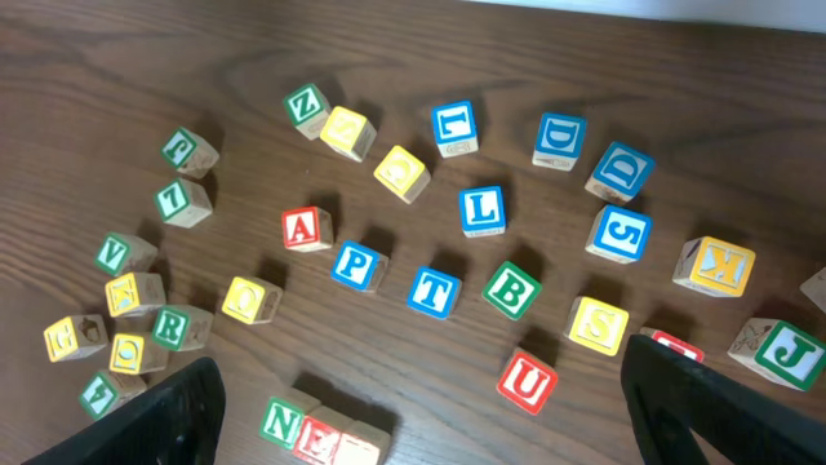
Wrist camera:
With respect to the gripper, is the yellow block at (600, 320) located on the left or on the right? Answer: Right
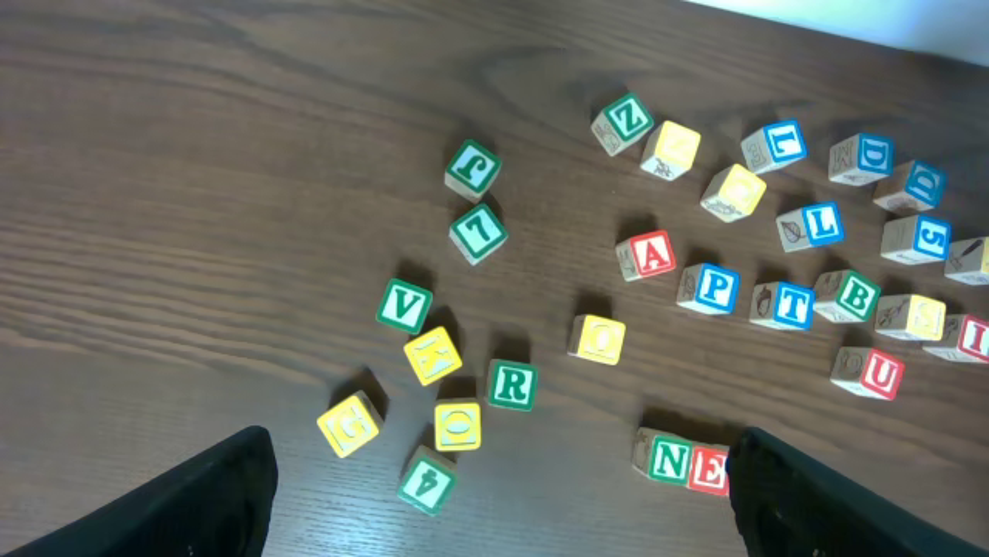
With respect to the gripper, is the yellow block at (430, 350) located on the left or on the right? Answer: Left
